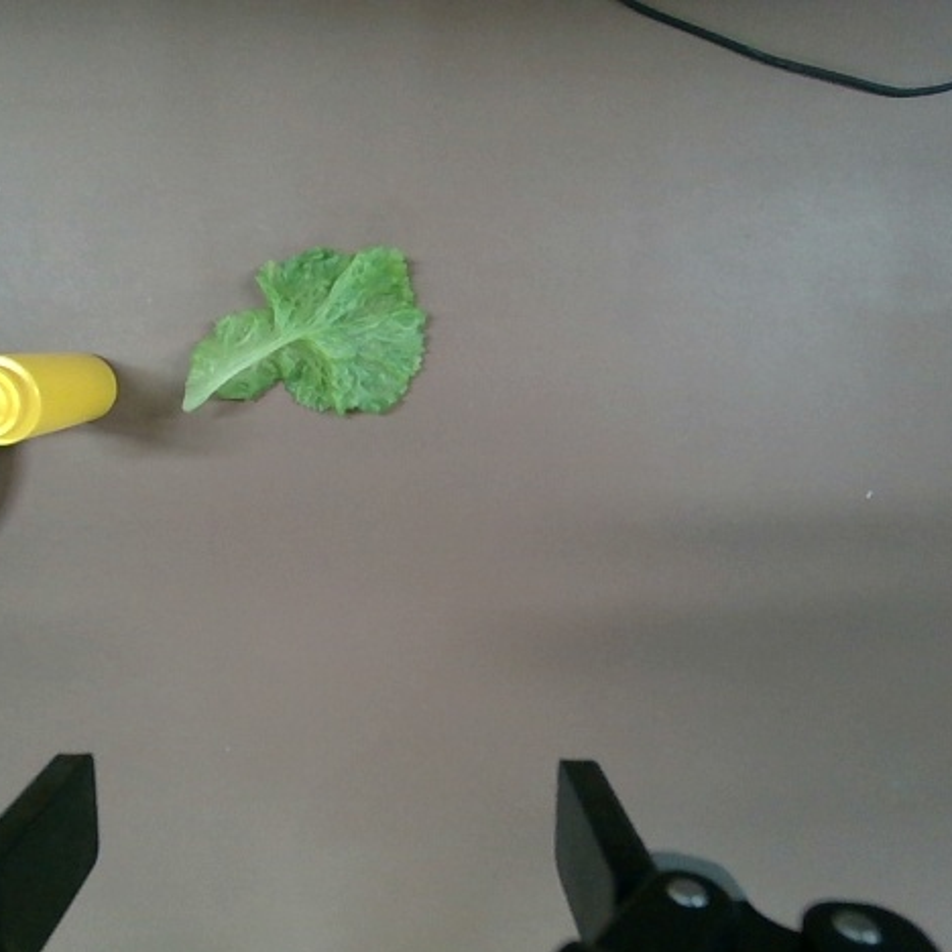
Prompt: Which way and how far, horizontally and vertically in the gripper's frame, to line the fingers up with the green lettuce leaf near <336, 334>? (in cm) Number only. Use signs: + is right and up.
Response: (-1.8, 12.1)

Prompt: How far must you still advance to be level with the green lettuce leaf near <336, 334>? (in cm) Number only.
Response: 37.7

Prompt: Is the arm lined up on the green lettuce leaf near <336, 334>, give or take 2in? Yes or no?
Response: no

